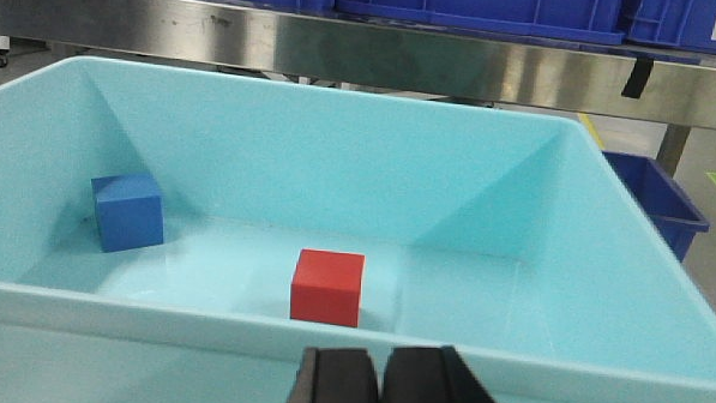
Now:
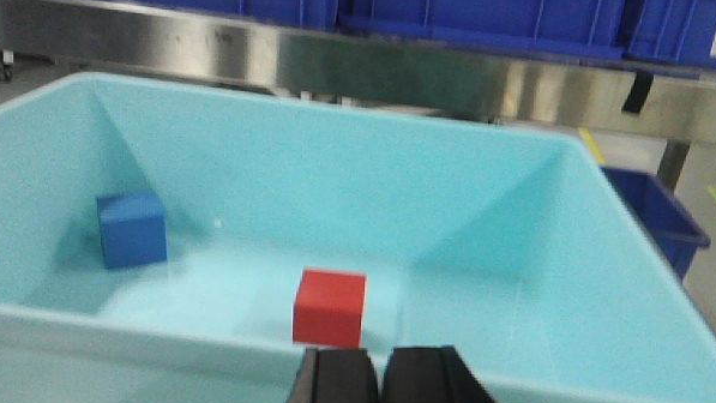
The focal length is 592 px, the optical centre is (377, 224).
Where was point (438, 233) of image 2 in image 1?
[436, 215]
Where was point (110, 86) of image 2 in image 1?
[106, 67]
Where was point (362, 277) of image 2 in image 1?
[360, 258]
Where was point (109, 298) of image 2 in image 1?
[106, 279]
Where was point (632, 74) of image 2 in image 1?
[632, 60]
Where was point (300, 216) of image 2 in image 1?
[298, 199]
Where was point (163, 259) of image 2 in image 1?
[160, 241]
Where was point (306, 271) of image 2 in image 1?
[304, 252]
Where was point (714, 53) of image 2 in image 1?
[715, 38]
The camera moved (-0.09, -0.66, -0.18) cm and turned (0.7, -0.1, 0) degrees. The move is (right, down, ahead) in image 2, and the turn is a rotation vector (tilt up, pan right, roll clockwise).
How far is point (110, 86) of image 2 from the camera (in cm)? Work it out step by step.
Match in image 1: (106, 67)
Lens distortion: small
Corrected for the turn = (106, 67) rotated by (-0.7, 0.1, 0) degrees = (108, 75)
Disparity in y = 75 - 86 = -11 px
Pixels from centre = 75 - 224 = -149 px
Depth = (focal length * move down - pixels from centre * move ahead) / disparity = (592 * (-0.66) - (-149) * (-0.18)) / (-11) = (-390.72 - 26.82) / (-11) = -417.54 / (-11) = 38.0 cm
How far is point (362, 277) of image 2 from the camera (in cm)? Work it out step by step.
Match in image 1: (360, 258)
Lens distortion: small
Corrected for the turn = (360, 258) rotated by (-0.7, 0.1, 0) degrees = (361, 265)
Disparity in y = 265 - 277 = -12 px
Pixels from centre = 265 - 224 = 41 px
Depth = (focal length * move down - pixels from centre * move ahead) / disparity = (592 * (-0.66) - 41 * (-0.18)) / (-12) = (-390.72 - (-7.38)) / (-12) = -383.34 / (-12) = 31.9 cm
